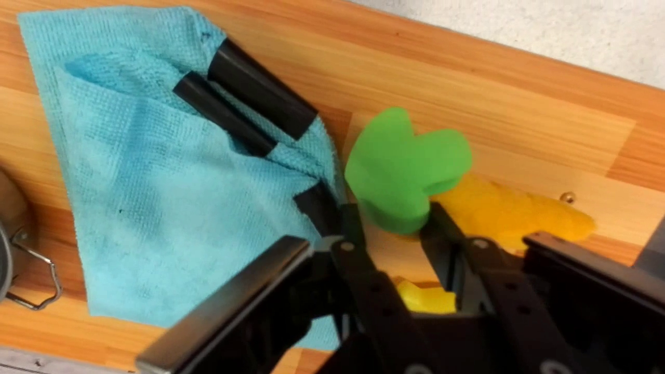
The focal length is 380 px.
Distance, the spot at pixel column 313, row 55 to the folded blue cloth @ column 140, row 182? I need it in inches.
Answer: 4.1 in
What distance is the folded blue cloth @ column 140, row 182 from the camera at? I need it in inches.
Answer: 7.3 in
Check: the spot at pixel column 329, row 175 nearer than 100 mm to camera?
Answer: nope
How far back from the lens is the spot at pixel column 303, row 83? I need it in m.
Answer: 0.172 m
